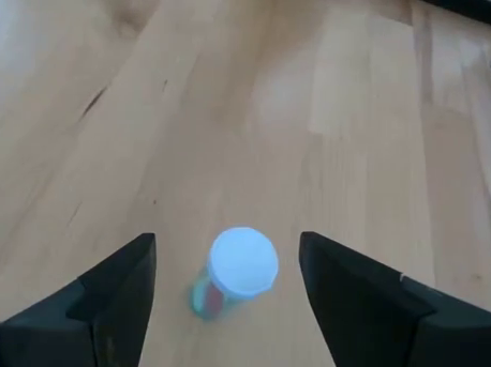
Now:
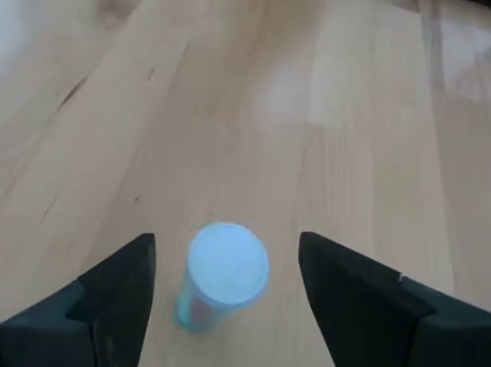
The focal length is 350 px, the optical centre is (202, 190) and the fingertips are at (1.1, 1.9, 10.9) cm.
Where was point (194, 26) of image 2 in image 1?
[205, 35]
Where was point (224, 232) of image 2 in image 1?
[240, 233]
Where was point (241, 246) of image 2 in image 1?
[255, 247]
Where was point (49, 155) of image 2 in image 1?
[75, 160]
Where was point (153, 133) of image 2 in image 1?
[168, 140]
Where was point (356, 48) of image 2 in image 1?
[353, 60]
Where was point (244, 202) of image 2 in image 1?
[251, 204]
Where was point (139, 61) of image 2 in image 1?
[154, 72]
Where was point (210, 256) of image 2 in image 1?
[230, 256]
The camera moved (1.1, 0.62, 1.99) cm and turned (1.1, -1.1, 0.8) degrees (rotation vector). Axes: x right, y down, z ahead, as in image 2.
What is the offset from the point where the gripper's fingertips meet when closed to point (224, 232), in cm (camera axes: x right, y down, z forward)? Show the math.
Same point in image 1: (240, 233)
Lens distortion: small
Without the rotation = (240, 233) rotated by (-1.1, 1.1, -0.8) degrees = (248, 239)
Shift in x = 248 - 224 = 24 px
Pixels from centre = 248 - 202 = 46 px
Depth = (focal length · move right - pixels from centre · move ahead) / shift = (350 · 1.1 - 46 · 1.99) / 24 = (385 - 91.54) / 24 = 293.46 / 24 = 12.2 cm
Right of the camera = (x - centre x) · depth / focal length = (224 - 202) · 12.2 / 350 = 0.8 cm
Down from the camera = (y - centre y) · depth / focal length = (232 - 190) · 12.2 / 350 = 1.5 cm
From the fingertips = (right, down, depth) - fingertips = (0.8, 1.5, 12.2) - (1.1, 1.9, 10.9) = (-0.3, -0.4, 1.3) cm
Between the fingers? maybe
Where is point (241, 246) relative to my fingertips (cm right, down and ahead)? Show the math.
Same point in image 1: (255, 247)
Lens distortion: small
Without the rotation = (255, 247) rotated by (-1.1, 1.1, -0.8) degrees = (263, 253)
Shift in x = 263 - 241 = 22 px
Pixels from centre = 263 - 202 = 61 px
Depth = (focal length · move right - pixels from centre · move ahead) / shift = (350 · 1.1 - 61 · 1.99) / 22 = (385 - 121.39) / 22 = 263.61 / 22 = 12.0 cm
Right of the camera = (x - centre x) · depth / focal length = (241 - 202) · 12.0 / 350 = 1.3 cm
Down from the camera = (y - centre y) · depth / focal length = (246 - 190) · 12.0 / 350 = 1.9 cm
From the fingertips = (right, down, depth) - fingertips = (1.3, 1.9, 12.0) - (1.1, 1.9, 10.9) = (0.2, 0.0, 1.1) cm
Between the fingers? maybe
